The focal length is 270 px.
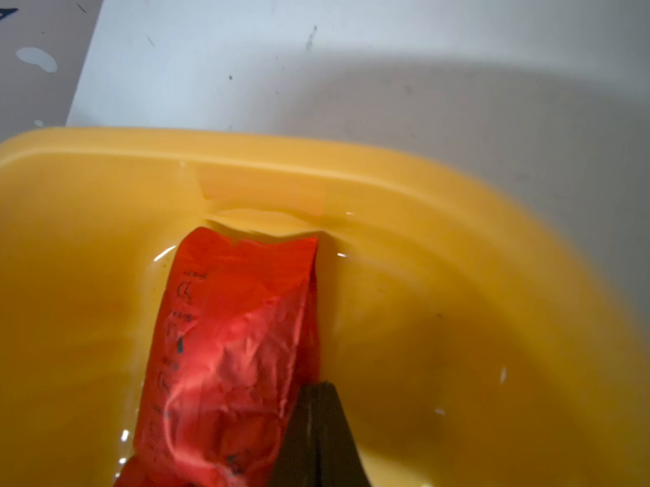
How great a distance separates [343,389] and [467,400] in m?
0.042

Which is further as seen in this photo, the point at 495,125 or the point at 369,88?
the point at 369,88

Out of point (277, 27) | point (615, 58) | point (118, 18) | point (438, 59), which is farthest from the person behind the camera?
point (118, 18)

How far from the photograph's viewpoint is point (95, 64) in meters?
0.225

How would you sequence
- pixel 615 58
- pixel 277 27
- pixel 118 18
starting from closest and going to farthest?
pixel 615 58 → pixel 277 27 → pixel 118 18

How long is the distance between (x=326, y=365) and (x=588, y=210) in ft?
0.315

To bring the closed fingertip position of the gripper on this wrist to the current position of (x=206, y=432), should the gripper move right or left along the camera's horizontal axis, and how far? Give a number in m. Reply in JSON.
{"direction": "left", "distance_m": 0.033}

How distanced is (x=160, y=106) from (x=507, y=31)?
0.634ft

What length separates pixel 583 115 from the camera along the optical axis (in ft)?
0.277

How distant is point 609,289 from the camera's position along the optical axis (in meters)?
0.079

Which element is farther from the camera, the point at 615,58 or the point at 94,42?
the point at 94,42

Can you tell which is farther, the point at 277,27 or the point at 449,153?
the point at 277,27

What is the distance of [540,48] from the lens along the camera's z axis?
90 mm

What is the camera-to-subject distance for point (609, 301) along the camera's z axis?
0.079 meters

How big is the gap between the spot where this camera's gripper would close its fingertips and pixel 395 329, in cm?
3.6

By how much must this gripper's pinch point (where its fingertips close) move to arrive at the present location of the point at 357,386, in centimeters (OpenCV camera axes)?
(1.5, 0.1, 0.9)

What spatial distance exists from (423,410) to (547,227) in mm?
68

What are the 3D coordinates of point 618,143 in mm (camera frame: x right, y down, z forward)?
(83, -26, 81)

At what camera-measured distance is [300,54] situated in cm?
13.1

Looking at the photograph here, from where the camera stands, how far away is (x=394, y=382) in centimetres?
10.0

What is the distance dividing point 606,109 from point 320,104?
9.6 centimetres

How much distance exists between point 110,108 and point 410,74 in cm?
23.1

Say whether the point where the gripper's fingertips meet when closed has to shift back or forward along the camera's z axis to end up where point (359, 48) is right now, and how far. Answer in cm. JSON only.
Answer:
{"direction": "forward", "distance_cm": 2.2}

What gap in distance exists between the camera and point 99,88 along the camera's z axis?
0.718ft

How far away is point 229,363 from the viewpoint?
8.3cm

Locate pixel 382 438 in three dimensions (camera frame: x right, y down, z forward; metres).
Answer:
(0.020, 0.066, 0.100)

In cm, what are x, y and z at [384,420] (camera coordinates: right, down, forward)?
(2.1, 5.9, 10.0)
